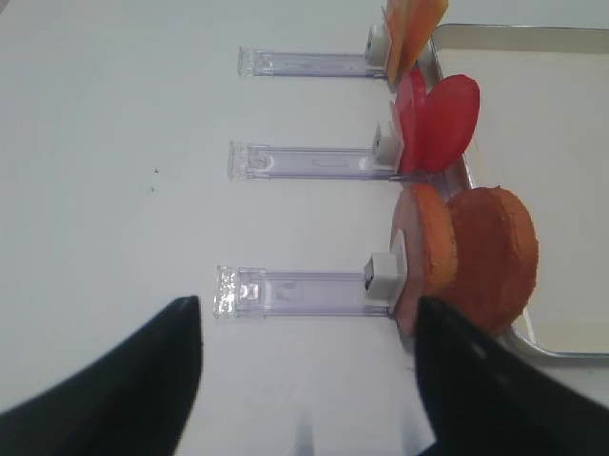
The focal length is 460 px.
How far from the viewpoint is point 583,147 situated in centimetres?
43.7

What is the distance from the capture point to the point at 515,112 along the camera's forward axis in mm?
465

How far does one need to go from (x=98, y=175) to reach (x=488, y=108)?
37.3 centimetres

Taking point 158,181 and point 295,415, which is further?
point 158,181

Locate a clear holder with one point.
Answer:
(300, 291)

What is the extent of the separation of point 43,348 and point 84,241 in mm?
83

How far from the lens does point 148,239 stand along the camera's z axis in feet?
1.197

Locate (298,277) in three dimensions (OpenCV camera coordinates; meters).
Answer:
(-0.005, 0.054, 0.350)

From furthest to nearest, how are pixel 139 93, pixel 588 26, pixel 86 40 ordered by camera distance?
pixel 588 26
pixel 86 40
pixel 139 93

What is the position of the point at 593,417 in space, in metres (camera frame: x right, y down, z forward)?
(0.041, 0.030, 0.067)

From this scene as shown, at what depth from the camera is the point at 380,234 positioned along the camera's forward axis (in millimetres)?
377

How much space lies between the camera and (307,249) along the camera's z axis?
365 millimetres

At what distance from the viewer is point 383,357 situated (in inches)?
12.52

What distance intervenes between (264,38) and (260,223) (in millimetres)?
250

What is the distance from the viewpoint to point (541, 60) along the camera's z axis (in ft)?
1.680

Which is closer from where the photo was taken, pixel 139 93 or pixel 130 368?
pixel 130 368

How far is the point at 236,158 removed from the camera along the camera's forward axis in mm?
417

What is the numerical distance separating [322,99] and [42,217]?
0.890 feet

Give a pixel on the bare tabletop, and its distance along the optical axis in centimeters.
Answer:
(113, 171), 40.3 centimeters
